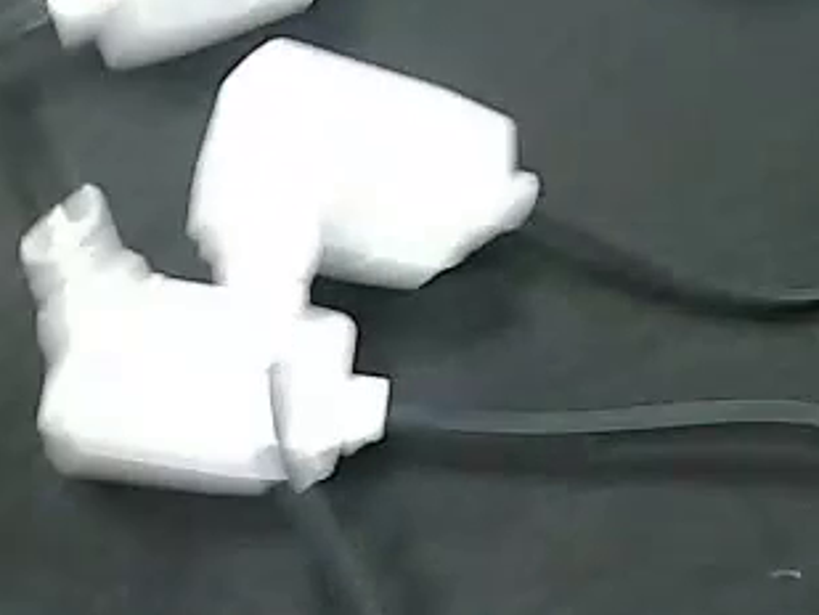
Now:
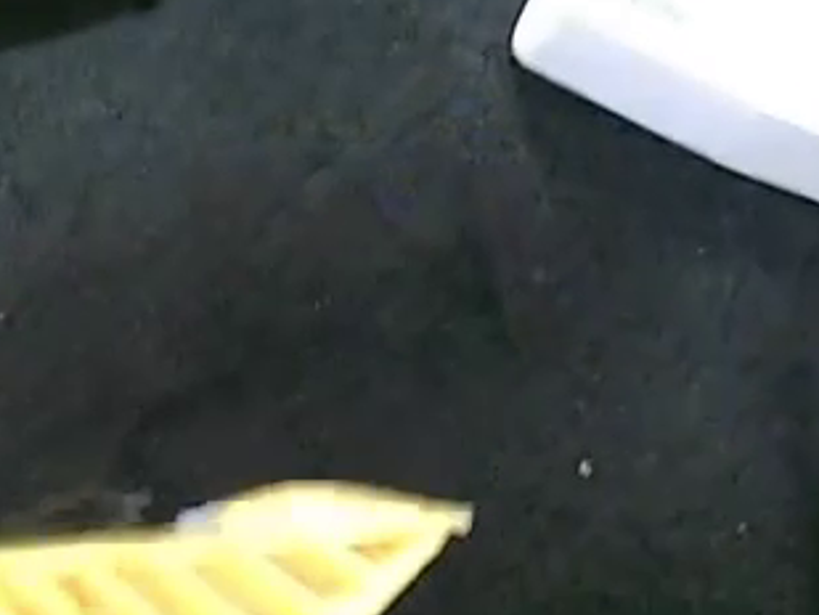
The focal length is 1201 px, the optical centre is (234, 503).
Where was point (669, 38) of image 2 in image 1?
[144, 415]
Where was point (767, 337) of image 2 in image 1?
[300, 581]
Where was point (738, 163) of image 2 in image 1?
[238, 474]
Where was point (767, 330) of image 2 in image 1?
[299, 576]
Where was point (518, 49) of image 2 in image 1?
[73, 445]
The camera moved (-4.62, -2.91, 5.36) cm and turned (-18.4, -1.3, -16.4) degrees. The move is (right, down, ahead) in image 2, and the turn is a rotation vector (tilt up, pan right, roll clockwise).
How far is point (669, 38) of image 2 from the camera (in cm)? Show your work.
Match in image 1: (144, 415)
Lens distortion: small
Without the rotation = (144, 415) rotated by (18.4, 1.3, 16.4) degrees = (254, -11)
Shift in x = 254 - 669 = -415 px
Pixels from centre = 254 - 234 = 20 px
Depth = (focal length * move right - pixels from centre * move ahead) / shift = (1201 * (-4.62) - 20 * 5.36) / (-415) = (-5548.62 - 107.2) / (-415) = -5655.82 / (-415) = 13.6 cm
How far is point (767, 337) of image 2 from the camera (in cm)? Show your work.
Match in image 1: (300, 581)
Lens distortion: small
Without the rotation = (300, 581) rotated by (18.4, 1.3, 16.4) degrees = (360, 214)
Shift in x = 360 - 767 = -407 px
Pixels from centre = 360 - 234 = 126 px
Depth = (focal length * move right - pixels from centre * move ahead) / shift = (1201 * (-4.62) - 126 * 5.36) / (-407) = (-5548.62 - 675.36) / (-407) = -6223.98 / (-407) = 15.3 cm
